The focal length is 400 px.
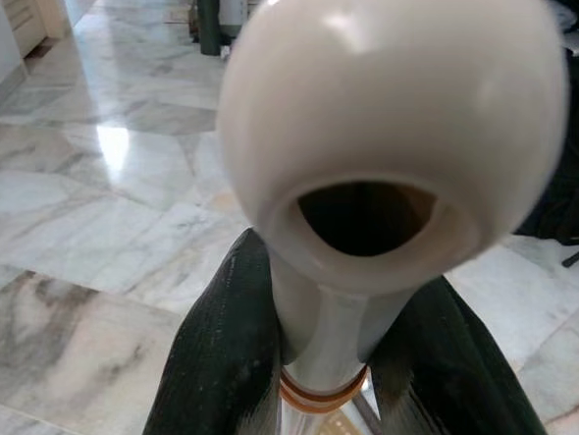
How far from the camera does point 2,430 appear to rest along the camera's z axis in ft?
2.481

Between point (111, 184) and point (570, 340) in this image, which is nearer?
point (570, 340)

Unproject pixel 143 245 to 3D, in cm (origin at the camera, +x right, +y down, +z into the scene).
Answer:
(-41.5, 8.1, 113.0)

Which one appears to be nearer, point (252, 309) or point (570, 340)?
point (252, 309)

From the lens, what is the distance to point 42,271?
3.410 feet

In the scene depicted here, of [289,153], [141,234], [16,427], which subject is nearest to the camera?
[289,153]

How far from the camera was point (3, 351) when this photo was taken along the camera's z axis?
2.855 feet

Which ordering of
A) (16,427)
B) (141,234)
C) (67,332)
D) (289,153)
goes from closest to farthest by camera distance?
(289,153) < (16,427) < (67,332) < (141,234)

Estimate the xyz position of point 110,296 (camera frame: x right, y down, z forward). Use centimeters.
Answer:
(-44.8, 19.6, 99.2)

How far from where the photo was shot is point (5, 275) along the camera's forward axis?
1021mm

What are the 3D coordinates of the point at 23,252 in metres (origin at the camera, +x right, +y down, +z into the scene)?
(-0.728, 0.096, 1.083)

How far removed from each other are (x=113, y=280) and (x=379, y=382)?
1.074 metres

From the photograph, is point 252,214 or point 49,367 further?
point 49,367

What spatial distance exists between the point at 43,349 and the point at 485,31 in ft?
3.456

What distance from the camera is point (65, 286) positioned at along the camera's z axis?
1.008 metres

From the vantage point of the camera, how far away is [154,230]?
3.879 ft

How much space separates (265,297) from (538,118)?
0.159 ft

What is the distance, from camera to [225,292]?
0.226ft

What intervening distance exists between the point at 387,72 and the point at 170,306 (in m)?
1.005

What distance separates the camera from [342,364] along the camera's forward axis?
3.02 inches

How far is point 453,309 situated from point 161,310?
3.235ft

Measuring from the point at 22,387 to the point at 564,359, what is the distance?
120.4 centimetres

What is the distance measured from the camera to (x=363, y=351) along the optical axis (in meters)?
0.072
